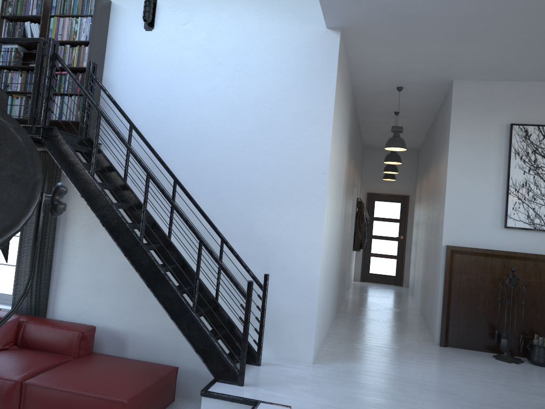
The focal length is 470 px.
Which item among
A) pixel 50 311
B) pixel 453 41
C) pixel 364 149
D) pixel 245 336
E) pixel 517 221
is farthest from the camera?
pixel 364 149

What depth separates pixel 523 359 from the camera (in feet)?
17.8

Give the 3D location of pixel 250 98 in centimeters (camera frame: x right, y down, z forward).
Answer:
(-23, -90, 487)

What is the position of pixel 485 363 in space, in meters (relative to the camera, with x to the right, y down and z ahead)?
(2.32, 1.93, 5.12)

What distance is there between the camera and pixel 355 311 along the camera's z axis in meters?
7.50

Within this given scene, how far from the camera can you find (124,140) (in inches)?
165

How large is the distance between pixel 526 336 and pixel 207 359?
3896 mm

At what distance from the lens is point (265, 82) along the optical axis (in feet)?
15.9

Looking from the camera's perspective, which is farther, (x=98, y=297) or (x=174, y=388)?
(x=98, y=297)

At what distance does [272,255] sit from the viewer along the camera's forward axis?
4.68 meters

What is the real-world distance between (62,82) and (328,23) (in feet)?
9.49

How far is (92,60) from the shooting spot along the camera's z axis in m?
5.08

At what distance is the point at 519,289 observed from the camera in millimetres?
5589

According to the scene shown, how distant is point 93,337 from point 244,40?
346 cm

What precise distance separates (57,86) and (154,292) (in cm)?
261

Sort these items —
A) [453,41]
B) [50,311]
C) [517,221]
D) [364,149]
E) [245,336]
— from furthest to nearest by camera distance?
1. [364,149]
2. [517,221]
3. [50,311]
4. [453,41]
5. [245,336]

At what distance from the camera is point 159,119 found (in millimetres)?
5081

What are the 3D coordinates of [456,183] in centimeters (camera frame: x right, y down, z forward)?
(230, -3, 588)

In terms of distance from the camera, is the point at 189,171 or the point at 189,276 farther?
the point at 189,171

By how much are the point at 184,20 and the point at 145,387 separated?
3684 mm

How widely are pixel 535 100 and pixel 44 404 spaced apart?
20.0 ft

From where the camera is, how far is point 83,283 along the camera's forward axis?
511 centimetres

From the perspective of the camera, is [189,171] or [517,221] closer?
[189,171]
